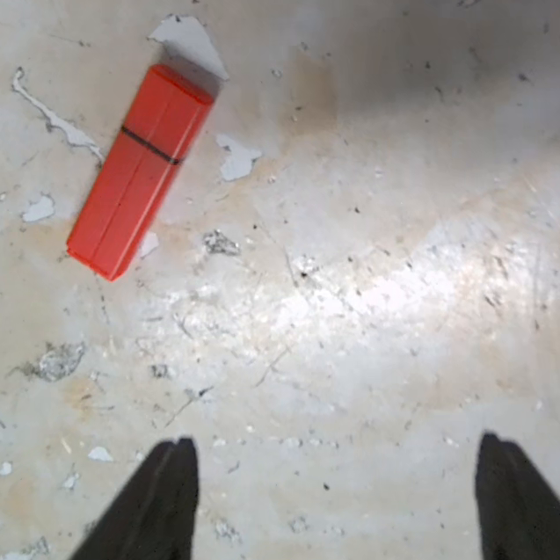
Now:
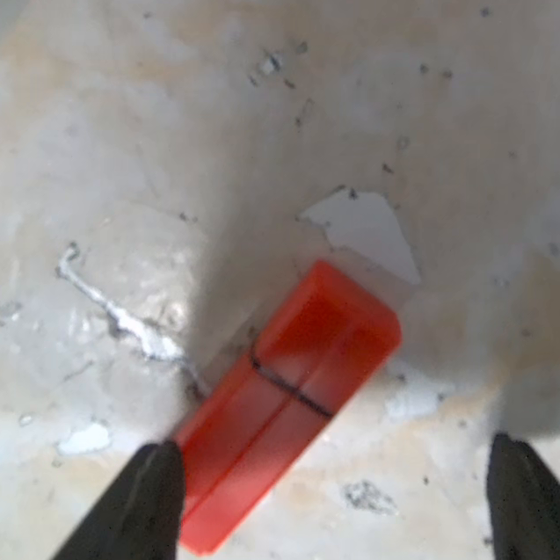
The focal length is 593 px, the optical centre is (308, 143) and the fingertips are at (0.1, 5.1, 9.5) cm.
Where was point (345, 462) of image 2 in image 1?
[201, 216]
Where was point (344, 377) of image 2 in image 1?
[178, 132]
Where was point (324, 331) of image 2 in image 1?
[163, 104]
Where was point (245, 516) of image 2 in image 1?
[135, 250]
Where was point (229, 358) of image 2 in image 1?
[115, 137]
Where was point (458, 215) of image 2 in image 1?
[241, 28]
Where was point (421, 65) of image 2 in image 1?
out of view
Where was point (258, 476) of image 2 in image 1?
[137, 213]
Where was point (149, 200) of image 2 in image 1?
[60, 34]
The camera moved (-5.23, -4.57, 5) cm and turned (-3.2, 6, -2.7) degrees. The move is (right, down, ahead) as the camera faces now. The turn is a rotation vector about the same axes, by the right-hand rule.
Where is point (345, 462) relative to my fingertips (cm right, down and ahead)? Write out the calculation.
Match in image 1: (201, 216)
Lens distortion: small
Without the rotation = (201, 216) rotated by (3.2, -6, 2.7) degrees = (133, 177)
Shift in y = 177 - 462 = -285 px
Pixels from centre = 177 - 143 = 34 px
Depth = (focal length × move down - pixels from centre × move ahead) / shift = (593 × (-4.57) - 34 × 5) / (-285) = (-2710.01 - 170) / (-285) = -2880.01 / (-285) = 10.1 cm
Right of the camera ≈ 0.6 cm
Down from the camera ≈ 5.1 cm
Offset = (right, down, depth) - fingertips = (0.6, 5.1, 10.1) - (0.1, 5.1, 9.5) = (0.5, 0.0, 0.6) cm
Between the fingers? maybe
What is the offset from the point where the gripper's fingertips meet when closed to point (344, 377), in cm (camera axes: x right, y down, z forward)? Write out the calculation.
Match in image 1: (178, 132)
Lens distortion: small
Without the rotation = (178, 132) rotated by (3.2, -6, 2.7) degrees = (112, 90)
Shift in y = 90 - 377 = -287 px
Pixels from centre = 90 - 143 = -53 px
Depth = (focal length × move down - pixels from centre × move ahead) / shift = (593 × (-4.57) - (-53) × 5) / (-287) = (-2710.01 - (-265)) / (-287) = -2445.01 / (-287) = 8.5 cm
Right of the camera ≈ 0.5 cm
Down from the camera ≈ 3.1 cm
Offset = (right, down, depth) - fingertips = (0.5, 3.1, 8.5) - (0.1, 5.1, 9.5) = (0.4, -2.0, -1.0) cm
Between the fingers? no
